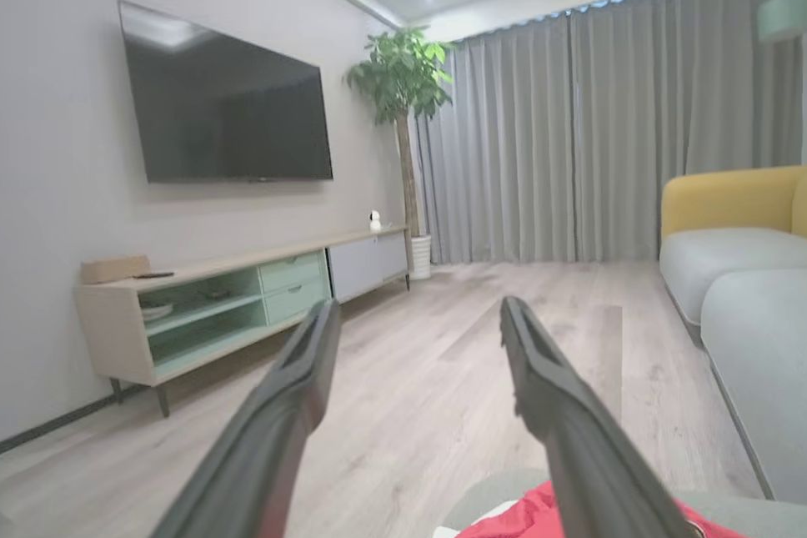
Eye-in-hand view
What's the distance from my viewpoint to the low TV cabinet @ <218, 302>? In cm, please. 178.9cm
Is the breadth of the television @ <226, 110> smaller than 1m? yes
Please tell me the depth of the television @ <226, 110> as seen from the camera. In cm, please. 197.1cm
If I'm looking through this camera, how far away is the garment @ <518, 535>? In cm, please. 31.4cm
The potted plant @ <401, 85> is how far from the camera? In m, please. 3.044m
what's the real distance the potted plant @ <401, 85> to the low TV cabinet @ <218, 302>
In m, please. 2.138m
